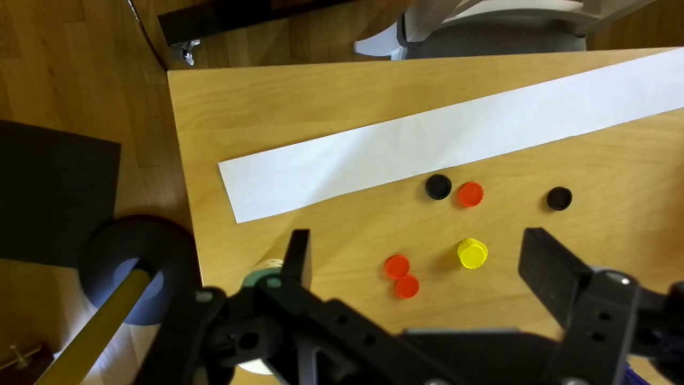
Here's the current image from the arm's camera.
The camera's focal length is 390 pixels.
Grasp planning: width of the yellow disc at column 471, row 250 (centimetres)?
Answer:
3.6 centimetres.
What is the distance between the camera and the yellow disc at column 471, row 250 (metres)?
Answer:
0.494 metres.
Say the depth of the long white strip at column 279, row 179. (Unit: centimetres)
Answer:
45.1 centimetres.
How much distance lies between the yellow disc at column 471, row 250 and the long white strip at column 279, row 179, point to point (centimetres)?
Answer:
25.5 centimetres.
